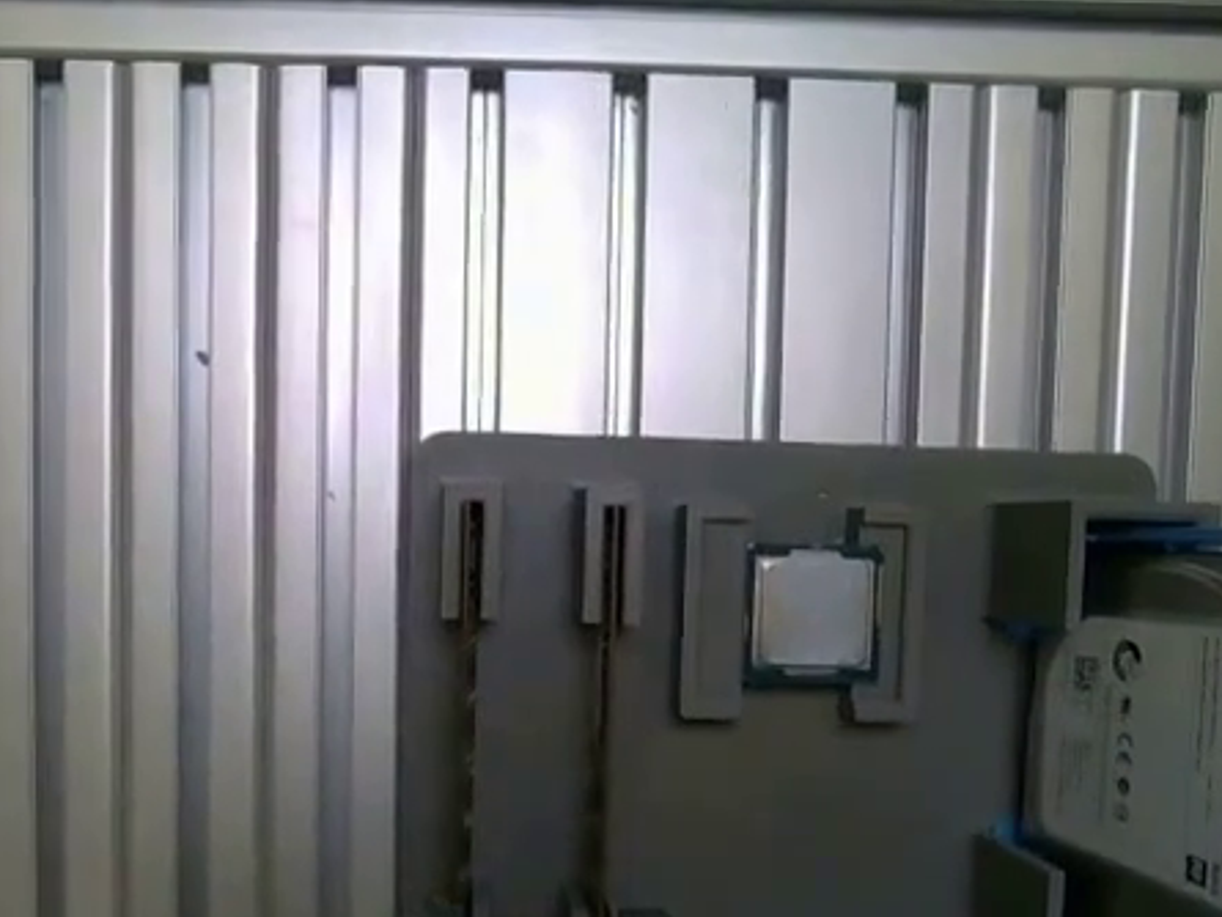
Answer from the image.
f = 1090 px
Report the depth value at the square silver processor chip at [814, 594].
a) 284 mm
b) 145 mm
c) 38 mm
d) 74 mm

a

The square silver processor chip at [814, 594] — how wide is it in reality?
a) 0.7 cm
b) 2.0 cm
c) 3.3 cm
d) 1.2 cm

c

